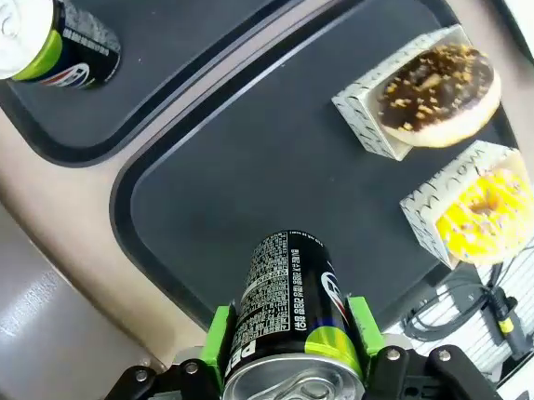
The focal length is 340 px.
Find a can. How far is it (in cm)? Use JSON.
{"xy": [293, 375], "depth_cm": 10.0}
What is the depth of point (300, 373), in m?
0.100
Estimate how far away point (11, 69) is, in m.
0.114
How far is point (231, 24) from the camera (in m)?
0.221
